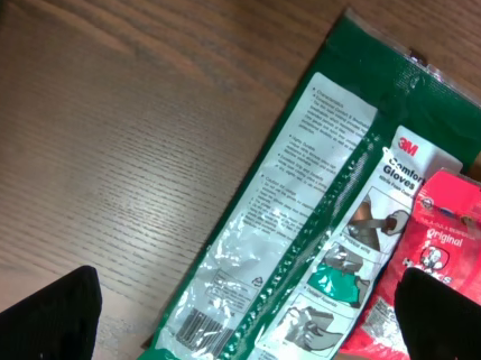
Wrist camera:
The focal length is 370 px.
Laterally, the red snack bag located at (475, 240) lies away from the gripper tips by 15.9 cm right.
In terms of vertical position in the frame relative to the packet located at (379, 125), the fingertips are further down.
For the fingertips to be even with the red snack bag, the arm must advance 12.9 cm.
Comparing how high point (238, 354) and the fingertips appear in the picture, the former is lower.
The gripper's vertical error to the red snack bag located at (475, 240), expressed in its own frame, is 8.9 cm down.
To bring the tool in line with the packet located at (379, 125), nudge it right.
